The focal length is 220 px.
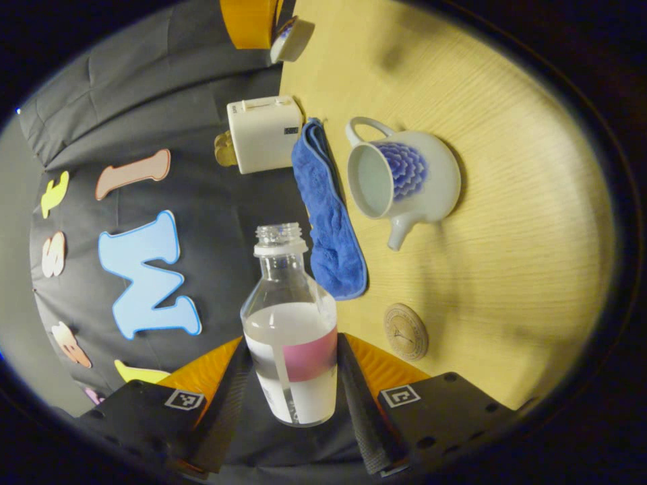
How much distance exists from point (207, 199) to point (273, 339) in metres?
0.488

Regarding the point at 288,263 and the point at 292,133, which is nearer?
the point at 288,263

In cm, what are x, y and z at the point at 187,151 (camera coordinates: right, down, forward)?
(-37.6, -30.3, 47.4)

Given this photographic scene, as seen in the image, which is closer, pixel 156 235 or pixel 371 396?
pixel 371 396

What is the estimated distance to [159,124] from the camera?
0.459 meters

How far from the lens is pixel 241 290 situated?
465 millimetres

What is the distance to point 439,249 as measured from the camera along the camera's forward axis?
18.2 centimetres

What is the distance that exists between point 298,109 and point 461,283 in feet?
1.421

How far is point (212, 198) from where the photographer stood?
0.473 m

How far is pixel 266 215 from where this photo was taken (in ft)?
1.681

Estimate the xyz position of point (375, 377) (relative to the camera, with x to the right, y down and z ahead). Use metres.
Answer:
(0.028, 0.071, 0.081)

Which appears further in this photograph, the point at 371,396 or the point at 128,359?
the point at 128,359

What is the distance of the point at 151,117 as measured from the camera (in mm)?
449

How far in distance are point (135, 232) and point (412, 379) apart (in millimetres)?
633

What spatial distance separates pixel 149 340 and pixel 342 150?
652 millimetres

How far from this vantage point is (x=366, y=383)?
7.7 cm

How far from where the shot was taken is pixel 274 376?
100 mm
